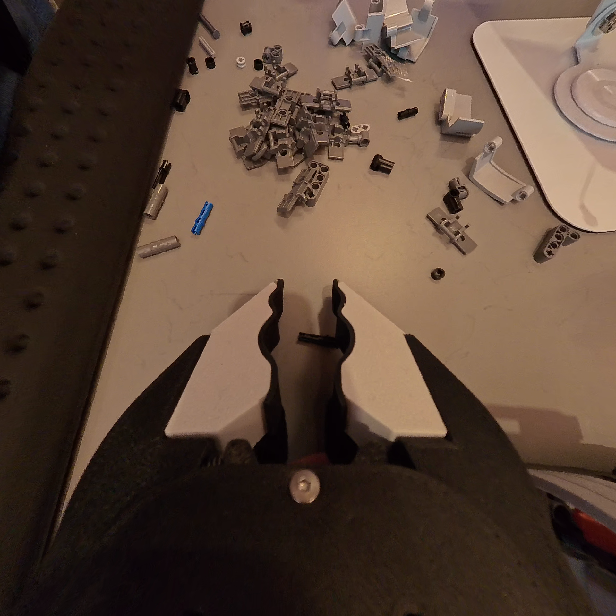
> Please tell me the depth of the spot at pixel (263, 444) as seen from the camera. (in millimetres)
136 mm
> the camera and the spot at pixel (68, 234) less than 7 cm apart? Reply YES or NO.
NO
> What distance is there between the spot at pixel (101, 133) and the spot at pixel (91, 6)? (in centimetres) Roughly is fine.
13 cm
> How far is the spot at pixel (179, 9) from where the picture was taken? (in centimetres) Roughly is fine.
21 cm
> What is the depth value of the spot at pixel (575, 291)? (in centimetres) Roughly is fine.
17 cm
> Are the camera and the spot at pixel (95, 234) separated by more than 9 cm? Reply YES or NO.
YES
